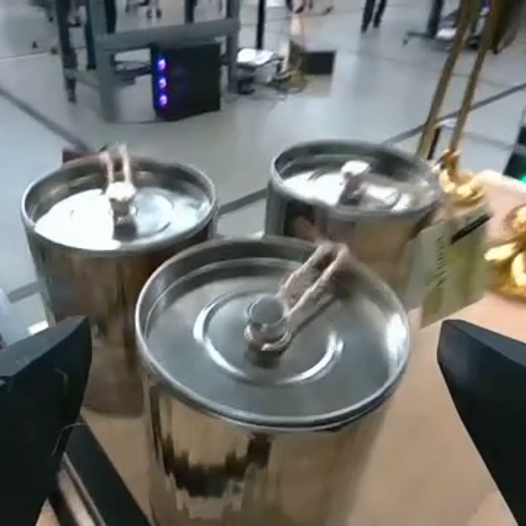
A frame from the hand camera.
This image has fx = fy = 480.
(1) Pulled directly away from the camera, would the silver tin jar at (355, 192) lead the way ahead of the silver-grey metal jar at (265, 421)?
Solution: yes
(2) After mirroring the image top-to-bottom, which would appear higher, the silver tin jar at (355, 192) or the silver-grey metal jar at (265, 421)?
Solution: the silver-grey metal jar
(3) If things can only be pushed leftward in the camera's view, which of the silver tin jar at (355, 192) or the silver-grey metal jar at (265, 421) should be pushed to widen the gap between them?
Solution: the silver-grey metal jar
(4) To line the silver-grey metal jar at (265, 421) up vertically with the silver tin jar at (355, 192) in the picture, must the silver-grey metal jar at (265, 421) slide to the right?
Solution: yes
